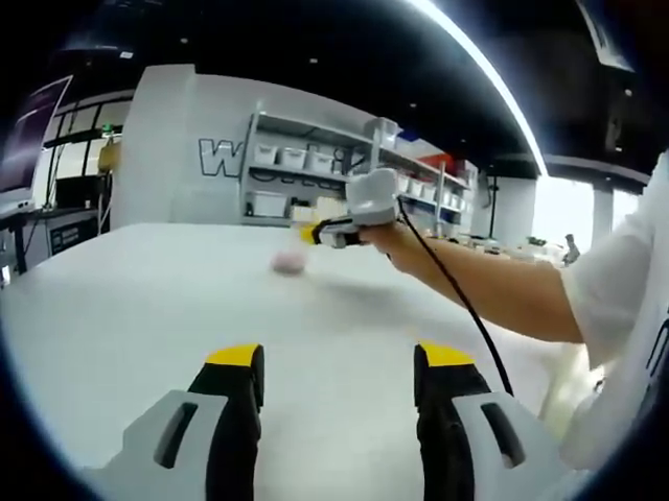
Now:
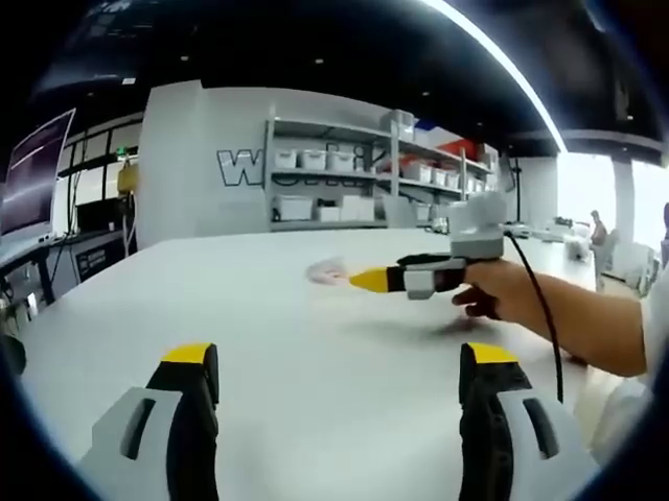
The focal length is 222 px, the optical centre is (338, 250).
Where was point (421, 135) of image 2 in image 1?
[403, 145]
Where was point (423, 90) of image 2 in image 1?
[411, 101]
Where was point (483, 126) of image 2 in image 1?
[466, 143]
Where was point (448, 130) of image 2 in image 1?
[431, 144]
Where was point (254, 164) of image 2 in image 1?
[234, 156]
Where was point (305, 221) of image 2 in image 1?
[277, 218]
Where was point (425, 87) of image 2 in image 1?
[414, 98]
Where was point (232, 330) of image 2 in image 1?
[195, 311]
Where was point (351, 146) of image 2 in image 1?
[332, 149]
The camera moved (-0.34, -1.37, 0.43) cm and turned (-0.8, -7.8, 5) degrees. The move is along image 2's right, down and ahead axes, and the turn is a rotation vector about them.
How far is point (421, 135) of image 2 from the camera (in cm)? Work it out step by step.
Same point in image 1: (403, 145)
Lens distortion: too large to triangulate
Depth ≈ 313.3 cm
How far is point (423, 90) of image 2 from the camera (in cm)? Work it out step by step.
Same point in image 1: (411, 101)
Lens distortion: too large to triangulate
Depth ≈ 273.6 cm
